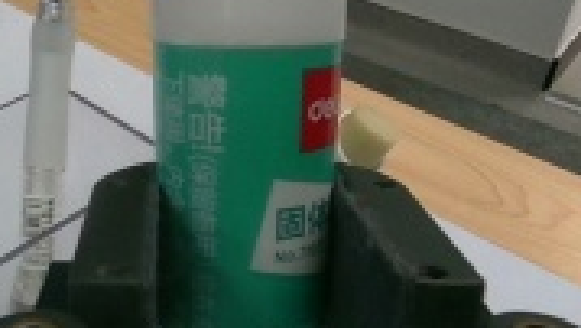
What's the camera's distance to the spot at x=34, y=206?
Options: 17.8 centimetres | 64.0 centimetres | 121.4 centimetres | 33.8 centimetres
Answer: 17.8 centimetres
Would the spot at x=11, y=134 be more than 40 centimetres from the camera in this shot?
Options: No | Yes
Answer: No
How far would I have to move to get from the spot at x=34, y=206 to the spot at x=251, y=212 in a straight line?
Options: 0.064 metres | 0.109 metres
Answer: 0.109 metres
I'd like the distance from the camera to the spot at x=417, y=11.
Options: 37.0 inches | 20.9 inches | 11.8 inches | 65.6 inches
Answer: 65.6 inches
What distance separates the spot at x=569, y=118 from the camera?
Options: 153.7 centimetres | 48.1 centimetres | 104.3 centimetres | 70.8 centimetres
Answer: 153.7 centimetres
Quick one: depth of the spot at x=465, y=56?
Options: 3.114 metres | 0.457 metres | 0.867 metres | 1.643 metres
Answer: 1.643 metres
